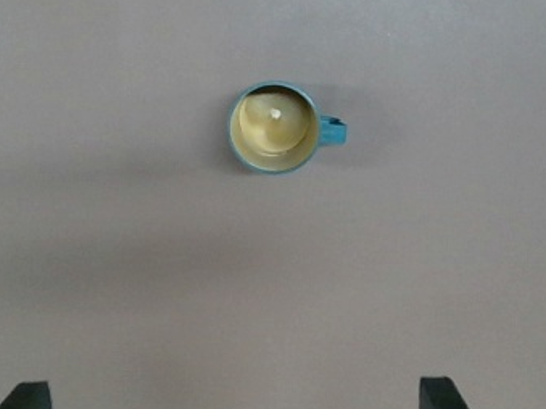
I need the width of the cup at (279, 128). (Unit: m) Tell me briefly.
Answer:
It's about 0.091 m across.
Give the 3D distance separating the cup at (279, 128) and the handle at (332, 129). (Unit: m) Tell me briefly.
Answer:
Straight line: 0.057 m.
